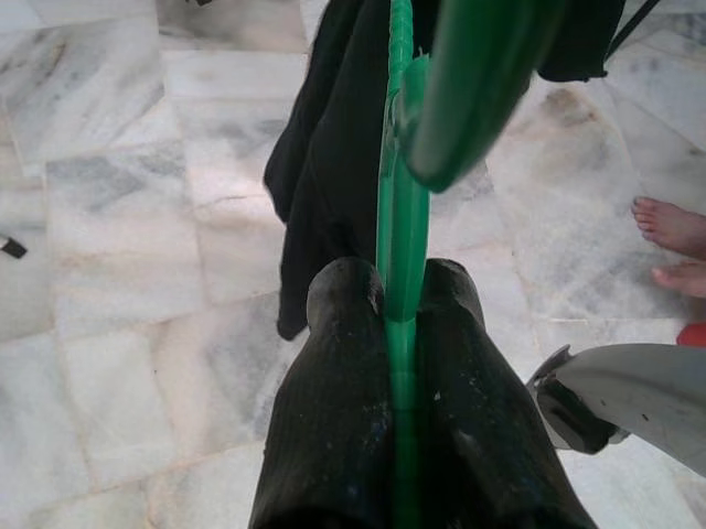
what is distance of the surface at (130, 58) to the camera
a. 1318 mm
b. 913 mm
b. 913 mm
Estimate how far from the lens the surface at (205, 330) is.
a. 1285 mm
b. 795 mm
c. 3357 mm
d. 2077 mm
b. 795 mm
What's the straight distance from the surface at (205, 330) over to the surface at (204, 94)?
a. 1668 mm
b. 898 mm
c. 483 mm
c. 483 mm
Let me know how far beyond the surface at (96, 346) the surface at (204, 94) sits along the viewing direction.
a. 80 mm
b. 128 mm
b. 128 mm
